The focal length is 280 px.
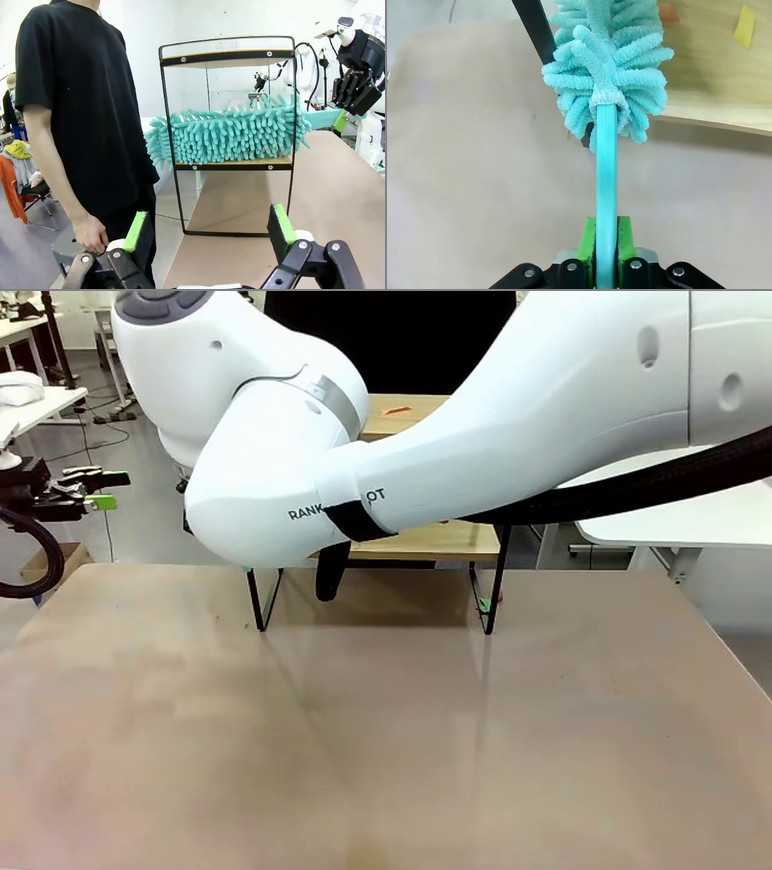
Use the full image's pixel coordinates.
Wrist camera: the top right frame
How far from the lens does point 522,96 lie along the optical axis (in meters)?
0.408

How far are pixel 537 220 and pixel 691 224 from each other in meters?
0.213

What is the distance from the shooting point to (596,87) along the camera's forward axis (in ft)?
0.413

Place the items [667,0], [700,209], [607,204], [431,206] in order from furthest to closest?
[431,206]
[700,209]
[667,0]
[607,204]

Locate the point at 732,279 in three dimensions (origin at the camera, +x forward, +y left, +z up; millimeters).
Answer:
(328, -220, -195)

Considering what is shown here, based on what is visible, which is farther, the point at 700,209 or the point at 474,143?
the point at 474,143

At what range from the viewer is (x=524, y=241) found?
0.370 m

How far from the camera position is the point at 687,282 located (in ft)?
0.290

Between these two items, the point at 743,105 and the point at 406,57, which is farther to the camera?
the point at 406,57

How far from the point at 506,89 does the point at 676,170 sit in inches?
10.86

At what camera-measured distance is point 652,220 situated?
0.357 m

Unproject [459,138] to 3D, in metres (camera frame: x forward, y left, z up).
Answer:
(0.407, 0.187, 0.010)

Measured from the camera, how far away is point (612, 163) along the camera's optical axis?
123 millimetres

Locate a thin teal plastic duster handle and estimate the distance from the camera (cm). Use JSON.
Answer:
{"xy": [607, 160], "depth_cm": 12.3}

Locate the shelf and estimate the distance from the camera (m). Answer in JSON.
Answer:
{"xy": [732, 83], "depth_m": 0.217}

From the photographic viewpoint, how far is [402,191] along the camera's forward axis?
0.403 metres

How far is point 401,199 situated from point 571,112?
1.352 feet

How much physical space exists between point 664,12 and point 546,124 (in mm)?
225

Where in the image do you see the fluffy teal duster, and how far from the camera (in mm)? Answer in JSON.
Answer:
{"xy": [604, 67], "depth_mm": 125}

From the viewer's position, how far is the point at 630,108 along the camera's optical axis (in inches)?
5.29
